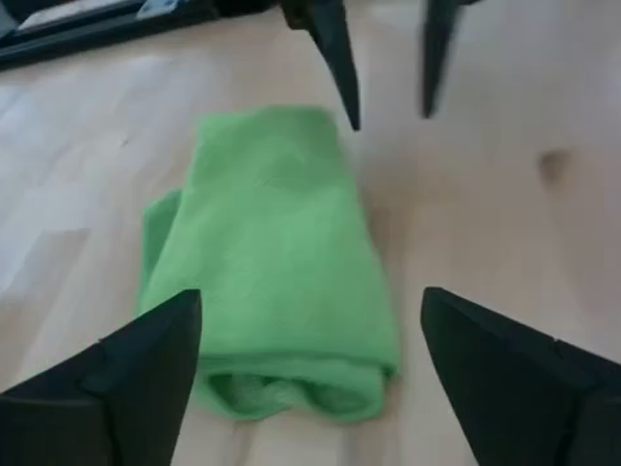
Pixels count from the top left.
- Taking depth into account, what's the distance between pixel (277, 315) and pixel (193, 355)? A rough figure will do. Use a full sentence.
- The distance separating pixel (277, 315) and pixel (193, 355) is roughly 8 cm.
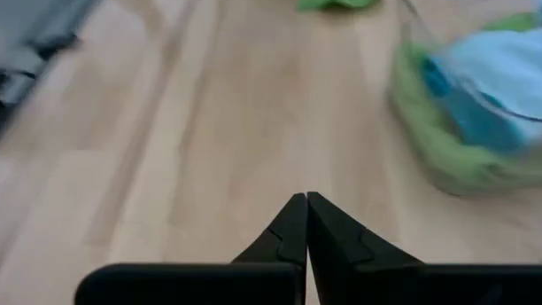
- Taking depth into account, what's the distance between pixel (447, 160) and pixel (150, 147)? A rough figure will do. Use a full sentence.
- The distance separating pixel (447, 160) and pixel (150, 147) is roughly 27 cm.
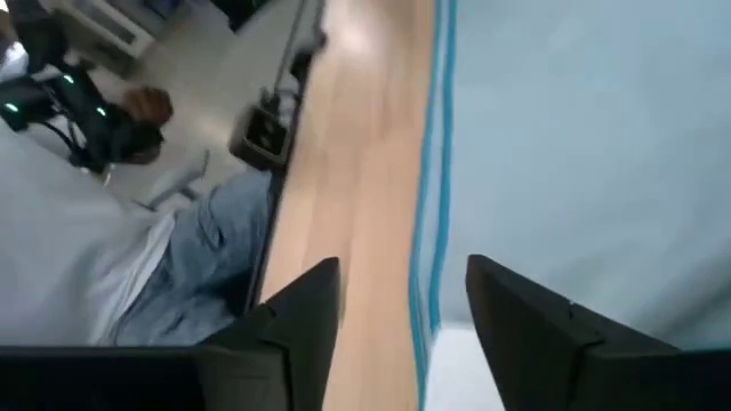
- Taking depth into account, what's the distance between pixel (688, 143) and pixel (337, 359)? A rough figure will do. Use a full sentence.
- The distance separating pixel (688, 143) and pixel (337, 359) is roughly 20 cm.
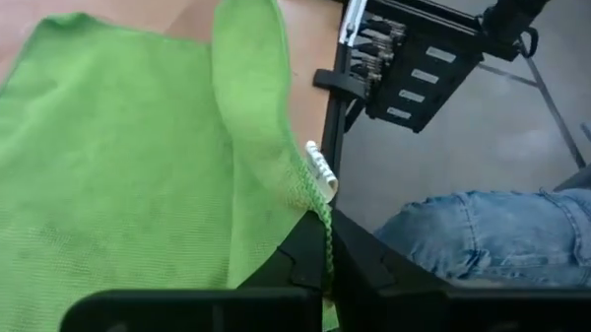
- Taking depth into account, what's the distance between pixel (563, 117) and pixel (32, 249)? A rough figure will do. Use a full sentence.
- The distance separating pixel (563, 117) and pixel (32, 249) is roughly 280 cm.
